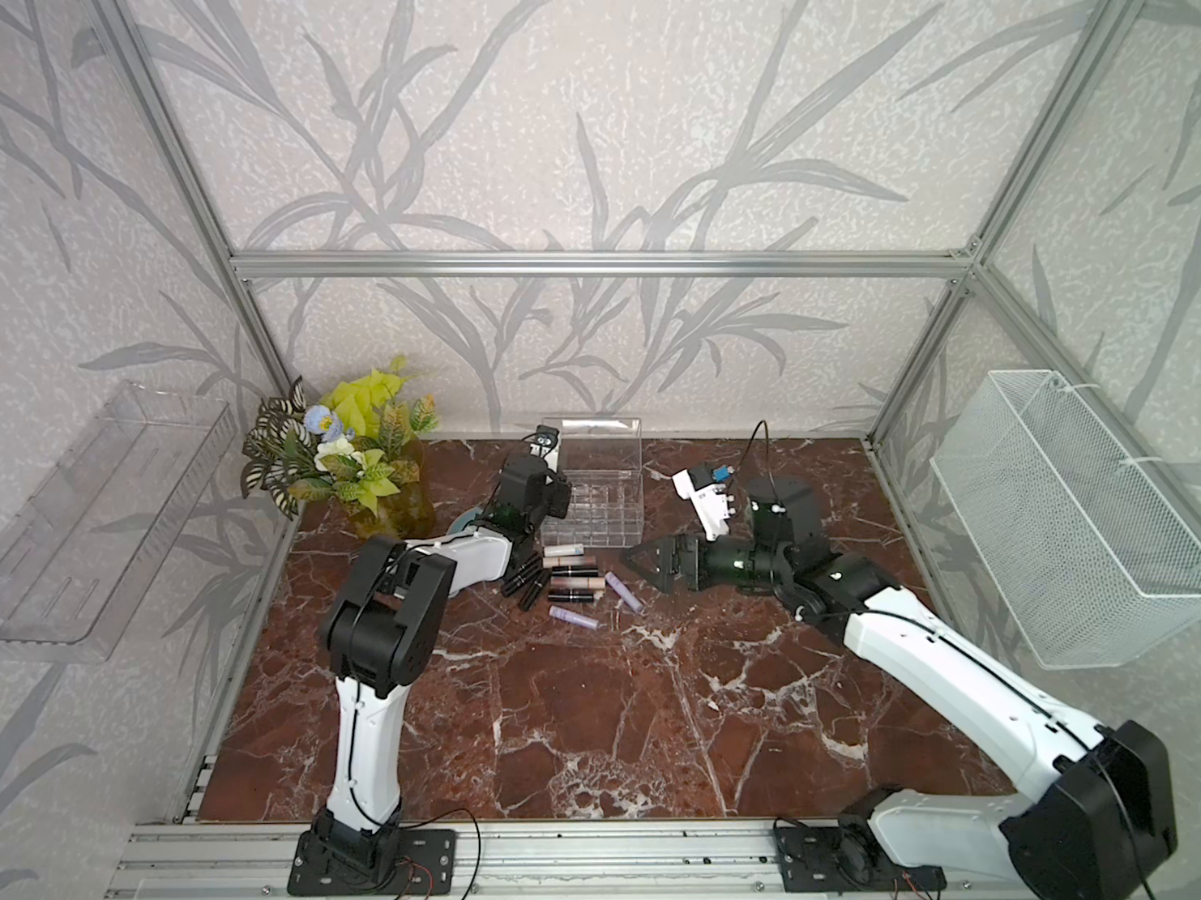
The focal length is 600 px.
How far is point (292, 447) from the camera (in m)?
0.896
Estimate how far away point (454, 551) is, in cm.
64.0
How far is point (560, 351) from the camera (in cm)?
112.6
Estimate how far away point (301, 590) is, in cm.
101.0
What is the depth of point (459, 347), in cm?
111.1
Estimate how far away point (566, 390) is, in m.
1.191
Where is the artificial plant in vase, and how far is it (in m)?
(353, 450), 0.892 m
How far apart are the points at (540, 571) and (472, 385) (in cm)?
40.8
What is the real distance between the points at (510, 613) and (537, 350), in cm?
48.7
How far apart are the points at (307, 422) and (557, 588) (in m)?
0.467
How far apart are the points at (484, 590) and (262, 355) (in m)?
0.584
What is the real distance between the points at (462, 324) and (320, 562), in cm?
49.3
